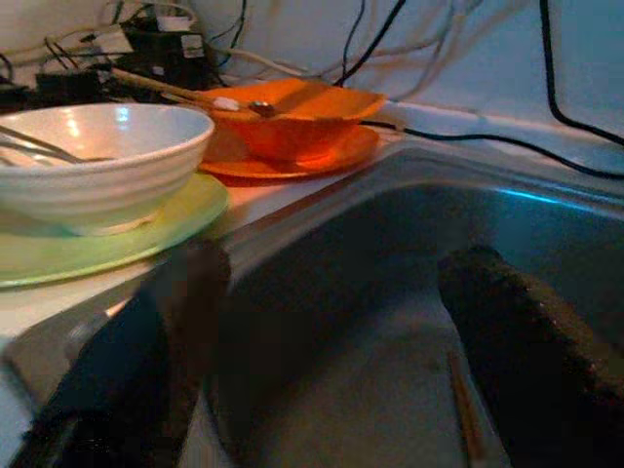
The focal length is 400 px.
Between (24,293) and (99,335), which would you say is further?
(24,293)

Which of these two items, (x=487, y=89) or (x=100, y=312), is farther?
(x=487, y=89)

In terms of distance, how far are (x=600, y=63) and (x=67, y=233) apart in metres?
0.458

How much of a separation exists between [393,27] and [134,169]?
36.8 centimetres

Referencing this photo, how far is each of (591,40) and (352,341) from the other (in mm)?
350

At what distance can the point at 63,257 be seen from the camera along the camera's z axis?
234mm

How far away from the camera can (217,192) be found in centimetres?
30.9

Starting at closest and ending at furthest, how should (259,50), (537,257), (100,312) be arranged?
(100,312) → (537,257) → (259,50)

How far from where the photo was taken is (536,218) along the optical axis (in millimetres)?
354

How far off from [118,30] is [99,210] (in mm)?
528

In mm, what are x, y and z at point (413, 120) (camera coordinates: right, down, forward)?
(130, -136, 490)

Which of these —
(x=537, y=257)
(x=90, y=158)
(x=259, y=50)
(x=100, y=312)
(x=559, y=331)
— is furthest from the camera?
(x=259, y=50)

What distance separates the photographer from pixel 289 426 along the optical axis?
12.65 inches

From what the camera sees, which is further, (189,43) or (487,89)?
(189,43)

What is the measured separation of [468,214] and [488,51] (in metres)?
0.178

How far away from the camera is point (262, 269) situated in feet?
0.850

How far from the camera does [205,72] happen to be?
0.671 m

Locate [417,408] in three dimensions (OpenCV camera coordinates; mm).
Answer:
(97, 160, 350)

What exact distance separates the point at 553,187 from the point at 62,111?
0.423m

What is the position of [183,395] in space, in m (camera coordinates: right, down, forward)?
(-0.022, 0.029, 0.069)

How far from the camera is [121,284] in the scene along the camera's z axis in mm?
222

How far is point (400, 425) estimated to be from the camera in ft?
1.101

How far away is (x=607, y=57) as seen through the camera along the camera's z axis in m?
0.346
